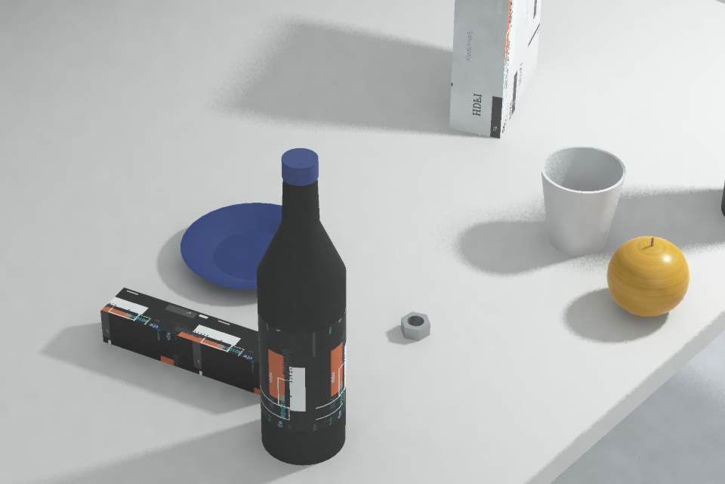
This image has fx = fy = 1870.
<question>Range to the bottle at column 302, row 326? Answer in m.</question>
<answer>1.57 metres</answer>
<question>Work out how far the box at column 183, row 338 is from the camera's viewpoint. Answer in m.</question>
<answer>1.74 metres</answer>
<question>How far off is the cup at column 581, row 197 from whoever took this picture? Answer in m.</question>
<answer>1.86 metres</answer>
<question>Find the depth of the nut at column 415, row 326. Answer in m.</question>
<answer>1.80 metres</answer>
<question>Tell me the distance between the camera and point column 341, row 334. Answer in m.</question>
<answer>1.60 metres</answer>
